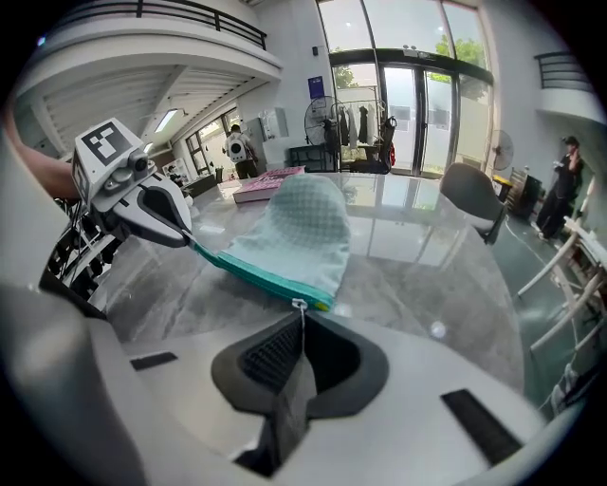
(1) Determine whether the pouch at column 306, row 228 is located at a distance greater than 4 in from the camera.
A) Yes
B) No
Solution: A)
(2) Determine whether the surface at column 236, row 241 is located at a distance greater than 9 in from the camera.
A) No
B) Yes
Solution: A)
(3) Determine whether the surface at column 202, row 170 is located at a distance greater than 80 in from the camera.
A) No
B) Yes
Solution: B)
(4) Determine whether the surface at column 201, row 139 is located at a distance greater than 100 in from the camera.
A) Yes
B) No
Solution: A)
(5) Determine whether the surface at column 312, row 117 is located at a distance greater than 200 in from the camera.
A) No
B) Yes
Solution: A)
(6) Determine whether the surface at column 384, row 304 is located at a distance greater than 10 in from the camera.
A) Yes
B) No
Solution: B)
